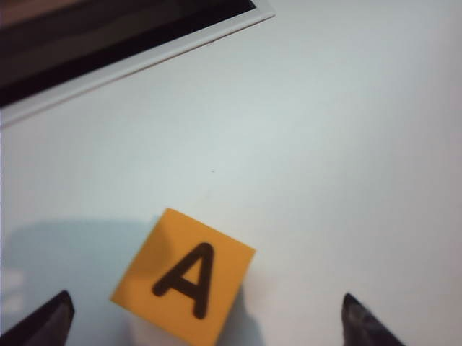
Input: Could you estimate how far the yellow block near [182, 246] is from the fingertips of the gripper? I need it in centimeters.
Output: 5.8 cm
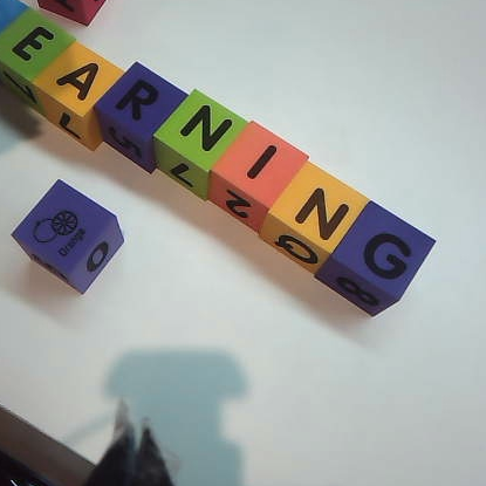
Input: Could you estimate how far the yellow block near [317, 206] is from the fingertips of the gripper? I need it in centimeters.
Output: 29.9 cm
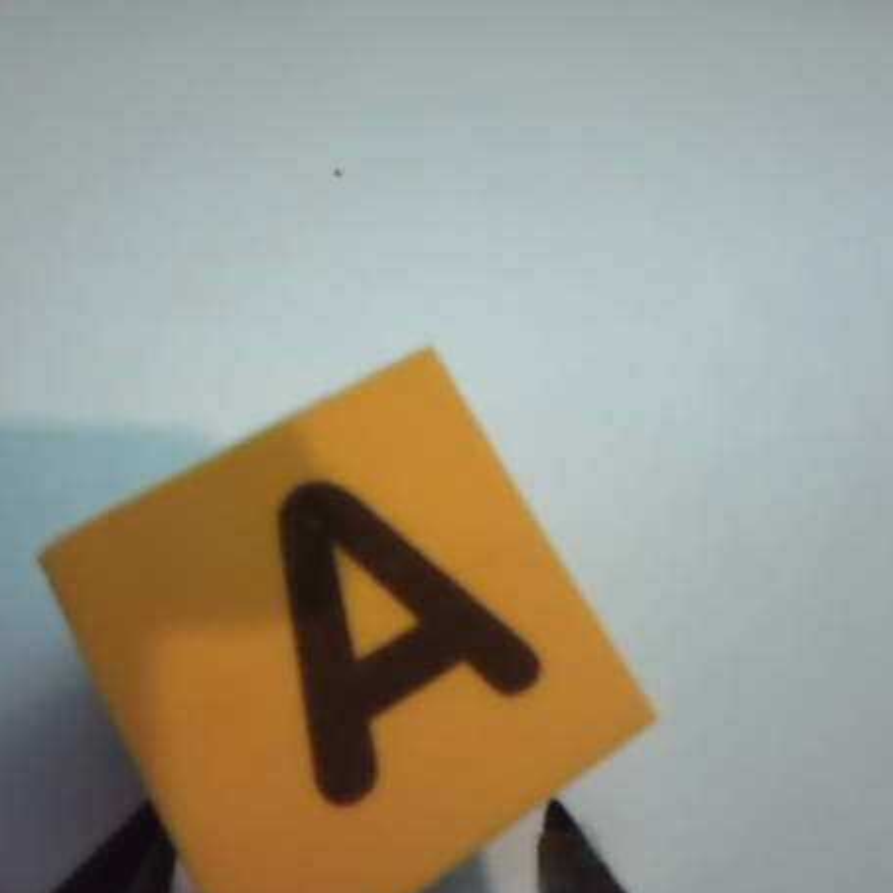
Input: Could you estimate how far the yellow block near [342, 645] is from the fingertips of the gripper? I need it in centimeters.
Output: 2.4 cm
